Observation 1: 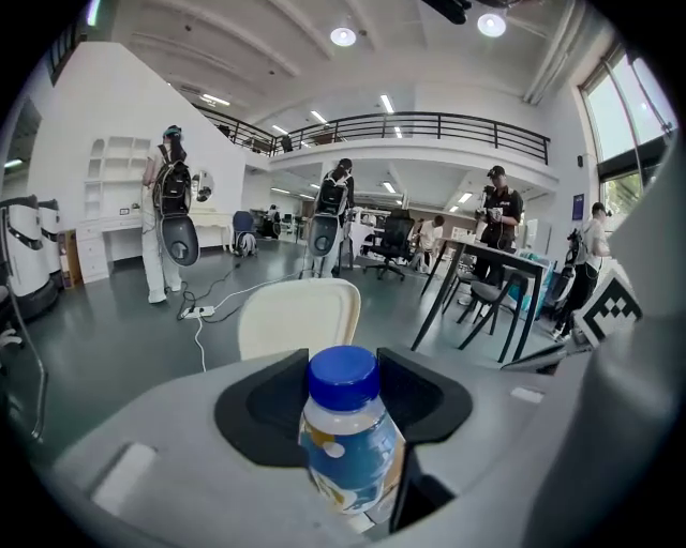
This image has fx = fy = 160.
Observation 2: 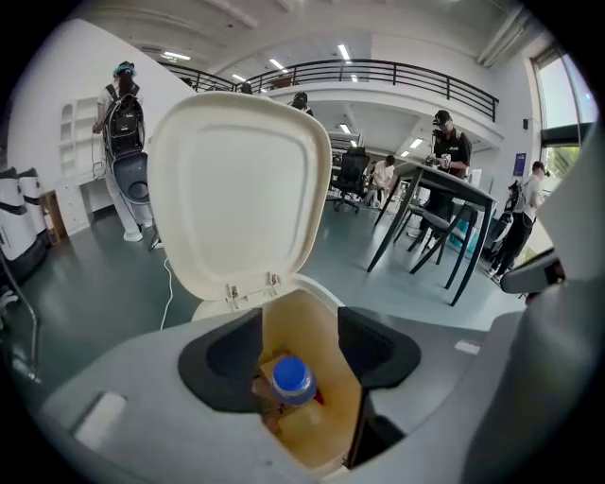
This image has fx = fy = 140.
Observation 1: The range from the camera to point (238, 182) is 2.85 m.
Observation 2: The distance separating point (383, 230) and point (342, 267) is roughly 1.20 m.
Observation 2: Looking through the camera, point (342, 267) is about 0.95 m away.
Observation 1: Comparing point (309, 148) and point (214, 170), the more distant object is point (309, 148).
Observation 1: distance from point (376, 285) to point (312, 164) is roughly 4.03 m
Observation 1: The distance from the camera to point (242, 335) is 0.17 m.
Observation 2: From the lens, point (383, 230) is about 1.77 m away.
